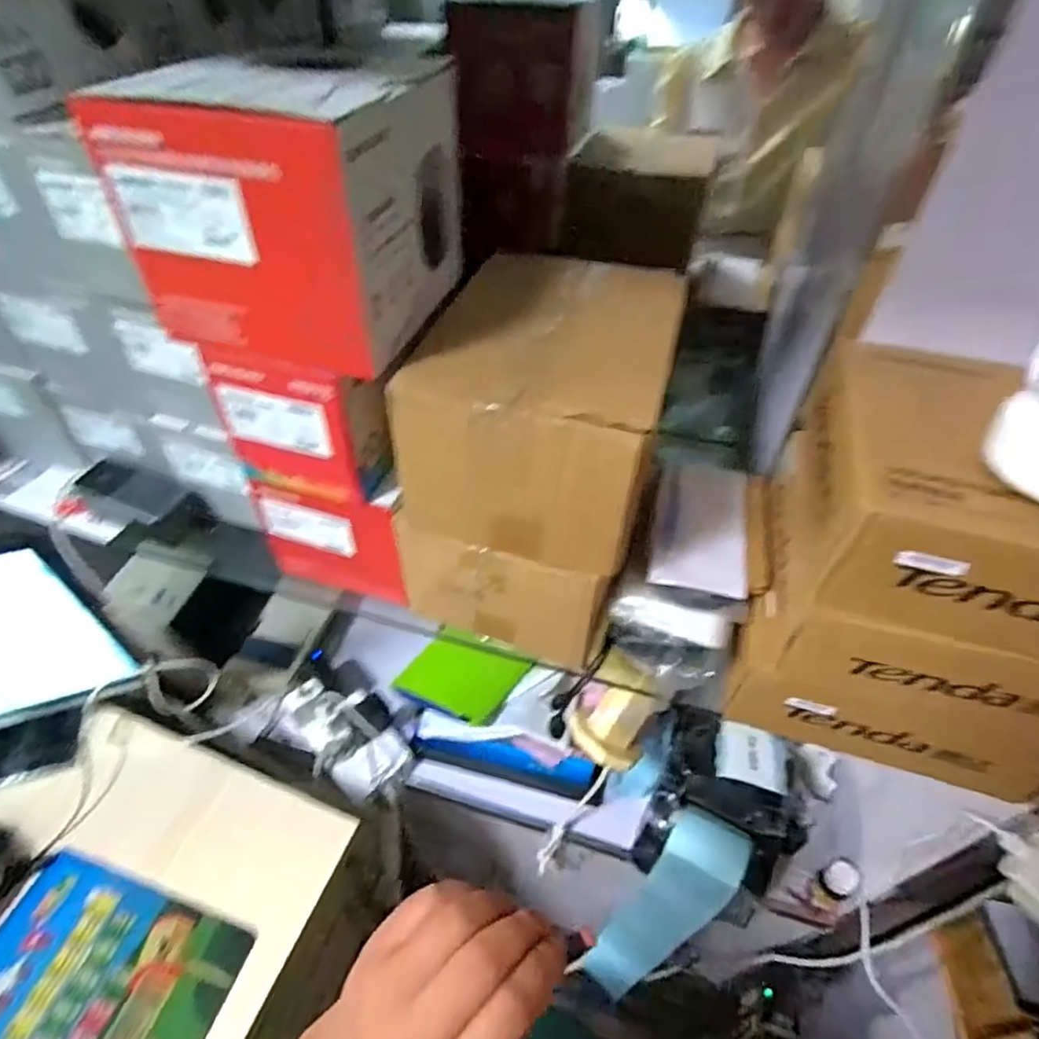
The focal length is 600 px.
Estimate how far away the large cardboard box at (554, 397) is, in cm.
50.0
